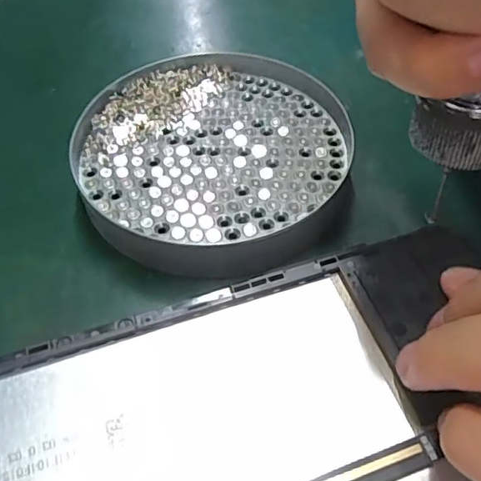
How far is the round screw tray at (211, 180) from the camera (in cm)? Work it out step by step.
Edge pixels: (68, 153), (355, 153)
True size ≈ 12.1 cm
Size in pixels = 355 − 68 = 287 px
Focal length ≈ 550 px
Distance = focal length × true size ÷ size in pixels = 550 × 12.1 ÷ 287 = 23.2 cm
